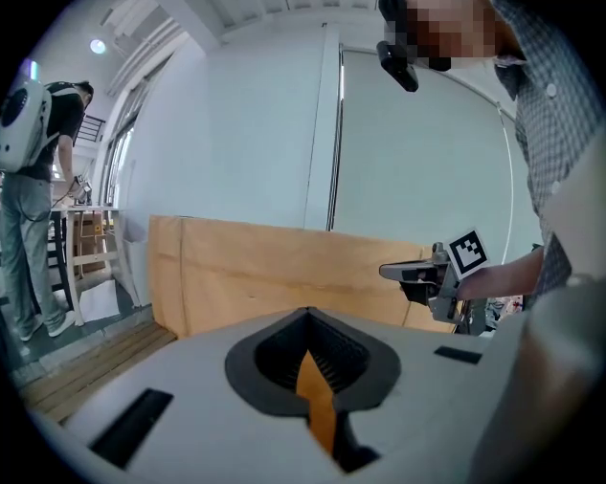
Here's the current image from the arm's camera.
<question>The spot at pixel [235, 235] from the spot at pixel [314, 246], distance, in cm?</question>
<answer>36.4 cm</answer>
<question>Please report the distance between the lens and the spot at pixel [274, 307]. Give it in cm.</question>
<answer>I'd say 63.6 cm.</answer>
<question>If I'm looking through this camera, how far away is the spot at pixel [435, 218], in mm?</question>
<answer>I'd say 685 mm.</answer>
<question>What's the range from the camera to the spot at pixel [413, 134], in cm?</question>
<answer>It's 63.4 cm away.</answer>
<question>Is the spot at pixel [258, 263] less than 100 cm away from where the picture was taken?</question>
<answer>Yes</answer>
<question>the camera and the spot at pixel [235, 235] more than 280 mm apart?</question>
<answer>Yes</answer>
